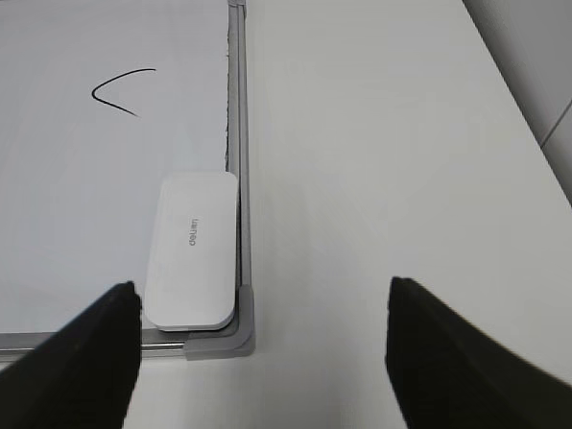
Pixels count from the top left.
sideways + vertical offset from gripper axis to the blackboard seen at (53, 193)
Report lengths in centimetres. Left: 17.0 cm, then down: 7.6 cm
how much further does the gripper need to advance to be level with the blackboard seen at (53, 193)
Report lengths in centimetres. 27.3 cm
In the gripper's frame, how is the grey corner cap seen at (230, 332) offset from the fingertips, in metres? Left: 0.019 m, then down: 0.130 m, then forward: 0.155 m
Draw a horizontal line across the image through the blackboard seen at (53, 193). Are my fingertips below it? Yes
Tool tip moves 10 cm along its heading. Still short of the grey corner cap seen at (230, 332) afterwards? Yes
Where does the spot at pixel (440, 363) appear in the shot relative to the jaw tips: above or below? Below
